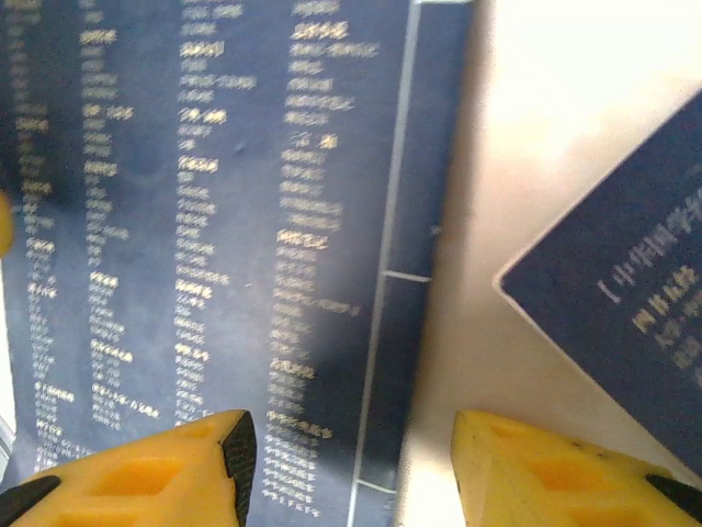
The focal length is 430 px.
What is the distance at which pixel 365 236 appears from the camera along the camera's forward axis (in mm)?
89

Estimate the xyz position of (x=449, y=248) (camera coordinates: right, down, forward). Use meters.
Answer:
(0.020, -0.004, 0.088)

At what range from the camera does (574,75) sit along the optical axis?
0.238ft

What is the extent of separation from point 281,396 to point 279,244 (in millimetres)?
38

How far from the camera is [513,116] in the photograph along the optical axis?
0.078 metres

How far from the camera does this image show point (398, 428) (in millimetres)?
95

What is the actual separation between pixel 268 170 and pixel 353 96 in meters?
0.025

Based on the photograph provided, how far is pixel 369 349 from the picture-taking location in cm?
9.4

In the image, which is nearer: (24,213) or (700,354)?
(700,354)

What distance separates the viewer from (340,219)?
91 mm

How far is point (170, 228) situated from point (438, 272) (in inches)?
2.71

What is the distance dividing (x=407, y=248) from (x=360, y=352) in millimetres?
26

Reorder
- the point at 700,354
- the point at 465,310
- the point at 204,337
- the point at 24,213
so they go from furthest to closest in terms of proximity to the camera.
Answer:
the point at 24,213 → the point at 204,337 → the point at 465,310 → the point at 700,354

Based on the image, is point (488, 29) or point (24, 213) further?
point (24, 213)

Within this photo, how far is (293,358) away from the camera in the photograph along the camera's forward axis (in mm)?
102

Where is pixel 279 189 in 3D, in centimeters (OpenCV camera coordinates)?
(-1.6, -1.7, 9.5)

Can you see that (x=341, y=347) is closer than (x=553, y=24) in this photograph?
No

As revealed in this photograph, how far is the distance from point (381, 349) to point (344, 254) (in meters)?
0.022

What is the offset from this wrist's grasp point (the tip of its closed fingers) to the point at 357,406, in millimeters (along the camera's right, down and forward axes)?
(1, -4, 4)

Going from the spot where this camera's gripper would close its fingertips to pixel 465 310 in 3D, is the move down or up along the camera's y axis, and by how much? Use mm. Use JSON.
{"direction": "up", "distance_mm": 27}

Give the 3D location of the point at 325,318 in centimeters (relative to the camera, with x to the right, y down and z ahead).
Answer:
(-0.6, 1.1, 9.7)

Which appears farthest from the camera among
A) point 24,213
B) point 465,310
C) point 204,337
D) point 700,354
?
point 24,213

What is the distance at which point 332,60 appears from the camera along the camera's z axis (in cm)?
8.5

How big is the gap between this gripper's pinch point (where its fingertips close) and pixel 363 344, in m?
0.019

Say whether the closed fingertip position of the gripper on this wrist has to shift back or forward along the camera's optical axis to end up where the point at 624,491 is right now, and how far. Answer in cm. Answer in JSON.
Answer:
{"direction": "back", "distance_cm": 3.4}

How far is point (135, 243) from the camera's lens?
0.384ft

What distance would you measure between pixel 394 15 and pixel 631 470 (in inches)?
3.37
